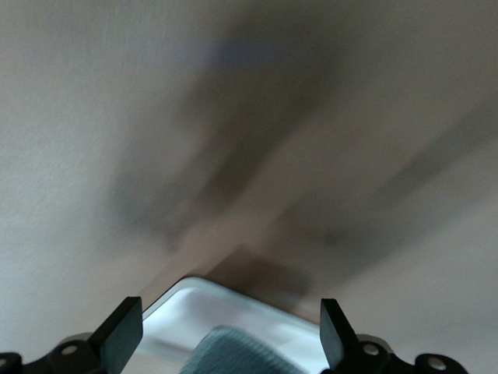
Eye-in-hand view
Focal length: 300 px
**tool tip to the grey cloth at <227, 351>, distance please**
Around 2.4 cm, I'd say.

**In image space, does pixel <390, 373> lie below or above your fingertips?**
Pixel <390, 373> appears below the fingertips in the image.

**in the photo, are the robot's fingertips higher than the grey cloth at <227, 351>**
Yes.

